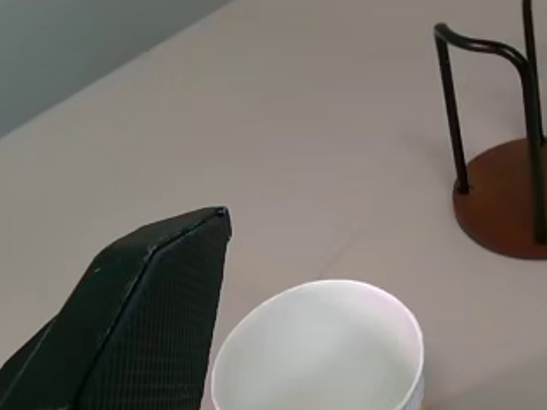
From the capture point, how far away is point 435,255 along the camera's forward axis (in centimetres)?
37.3

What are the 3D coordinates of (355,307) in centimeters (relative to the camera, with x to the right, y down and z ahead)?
(3.1, 3.8, 26.1)

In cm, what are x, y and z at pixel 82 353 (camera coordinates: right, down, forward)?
(-1.8, 1.4, 6.9)

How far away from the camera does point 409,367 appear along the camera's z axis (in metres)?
0.247

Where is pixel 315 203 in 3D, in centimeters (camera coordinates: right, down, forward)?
(2.8, -0.1, 43.8)

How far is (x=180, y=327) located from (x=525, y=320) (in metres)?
0.272

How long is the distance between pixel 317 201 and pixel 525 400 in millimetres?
189

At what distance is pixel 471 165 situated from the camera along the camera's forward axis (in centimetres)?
41.7

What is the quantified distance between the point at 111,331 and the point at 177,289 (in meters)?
0.015

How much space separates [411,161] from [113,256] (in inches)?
14.91

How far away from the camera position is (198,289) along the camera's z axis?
0.093 meters

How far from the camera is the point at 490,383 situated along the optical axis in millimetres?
302

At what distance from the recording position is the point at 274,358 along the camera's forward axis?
268 mm

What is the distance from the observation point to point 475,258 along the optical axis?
0.362m

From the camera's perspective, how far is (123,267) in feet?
0.262

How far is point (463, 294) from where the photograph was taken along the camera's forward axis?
1.135 feet

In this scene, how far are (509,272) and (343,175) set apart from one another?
14.0 cm
